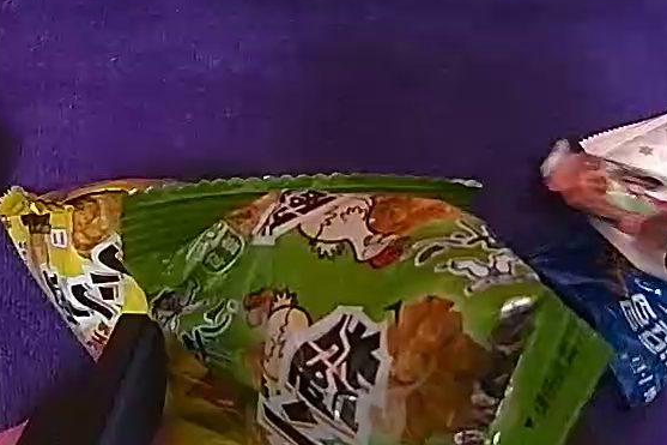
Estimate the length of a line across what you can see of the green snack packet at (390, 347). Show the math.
Physical size ≈ 4.2 cm
Endpoints: (262, 435), (519, 260)
Apparent size = √((519 − 262)² + (435 − 260)²) = 311 px
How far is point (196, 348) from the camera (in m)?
0.11
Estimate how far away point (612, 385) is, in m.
0.21
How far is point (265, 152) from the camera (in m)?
0.22
